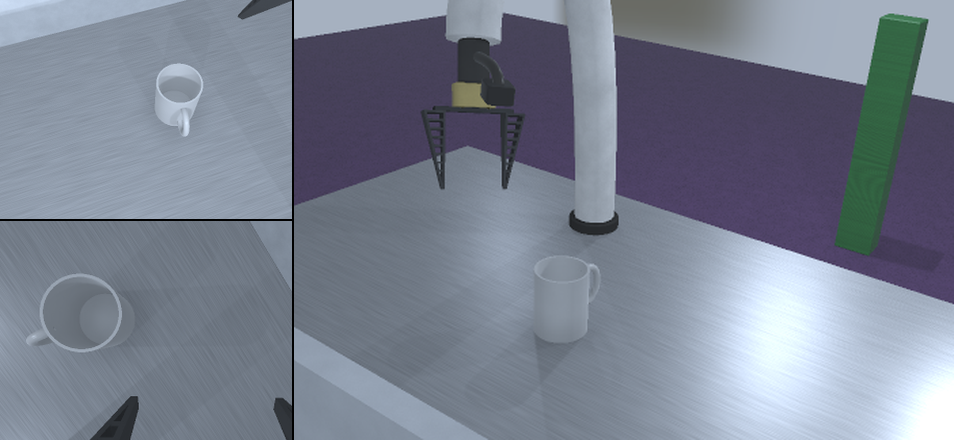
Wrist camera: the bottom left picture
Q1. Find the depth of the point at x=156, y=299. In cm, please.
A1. Approx. 32.6 centimeters.

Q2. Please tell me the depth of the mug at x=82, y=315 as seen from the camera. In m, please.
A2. Approx. 0.332 meters.

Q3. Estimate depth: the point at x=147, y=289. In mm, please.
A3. Approx. 328 millimeters.

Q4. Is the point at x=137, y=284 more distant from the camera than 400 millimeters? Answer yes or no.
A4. No.

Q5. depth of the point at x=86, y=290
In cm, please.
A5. Approx. 29.4 centimeters.

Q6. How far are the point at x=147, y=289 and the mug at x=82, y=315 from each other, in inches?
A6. Approx. 3.7 inches.

